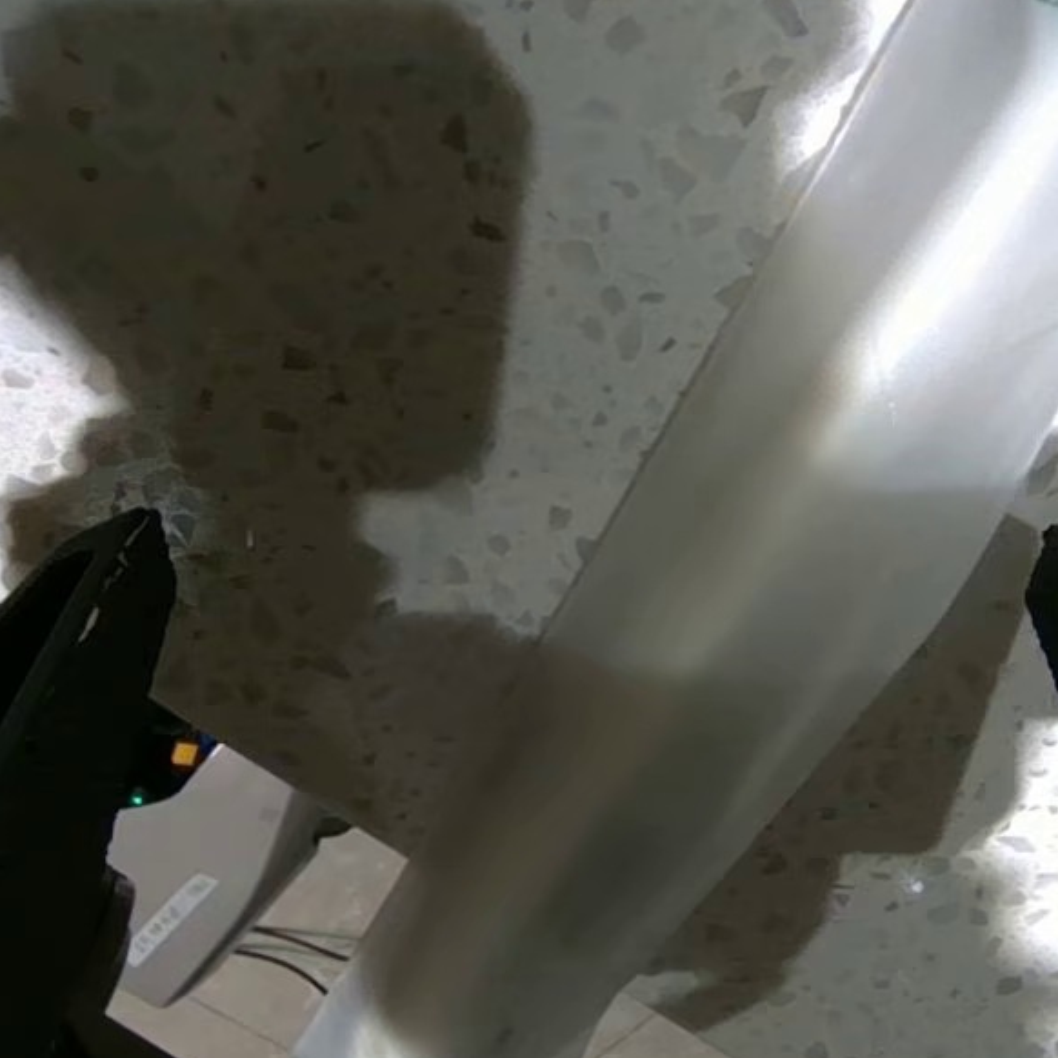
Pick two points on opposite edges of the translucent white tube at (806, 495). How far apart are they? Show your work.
Physical size ~ 3.7 cm
Edge pixels: (675, 409), (956, 594)
Size in the image = sqrt((956 - 675)**2 + (594 - 409)**2) = 336 px
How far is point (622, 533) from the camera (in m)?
0.135
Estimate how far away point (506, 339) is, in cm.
12.6
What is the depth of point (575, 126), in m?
0.116
